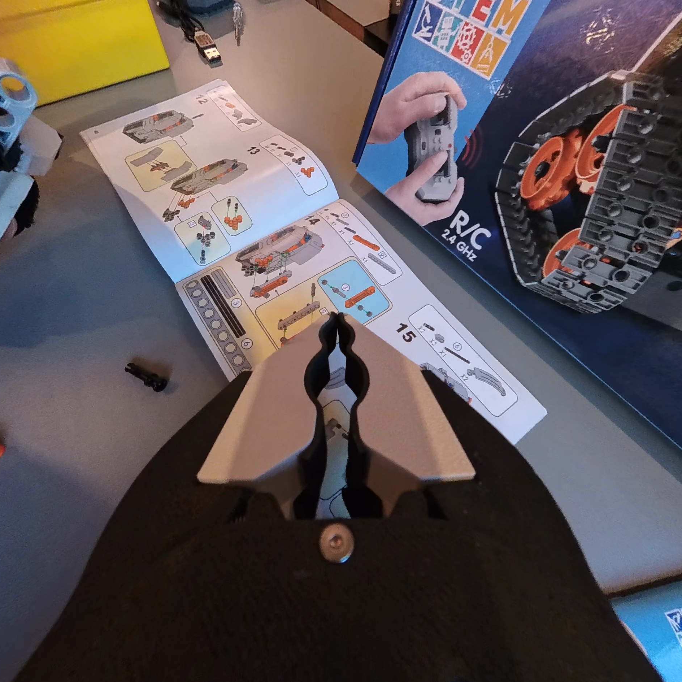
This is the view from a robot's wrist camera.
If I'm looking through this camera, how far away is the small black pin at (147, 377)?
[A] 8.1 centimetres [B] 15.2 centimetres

[B] 15.2 centimetres

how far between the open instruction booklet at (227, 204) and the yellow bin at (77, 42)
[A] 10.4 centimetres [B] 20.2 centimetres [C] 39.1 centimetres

[B] 20.2 centimetres

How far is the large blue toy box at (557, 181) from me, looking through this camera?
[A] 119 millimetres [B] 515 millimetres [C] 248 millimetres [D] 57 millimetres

[A] 119 millimetres

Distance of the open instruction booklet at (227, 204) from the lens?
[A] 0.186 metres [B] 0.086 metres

[A] 0.186 metres

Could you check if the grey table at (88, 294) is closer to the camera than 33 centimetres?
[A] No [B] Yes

[B] Yes

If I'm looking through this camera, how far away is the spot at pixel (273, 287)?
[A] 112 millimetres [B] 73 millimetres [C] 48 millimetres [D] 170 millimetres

[D] 170 millimetres

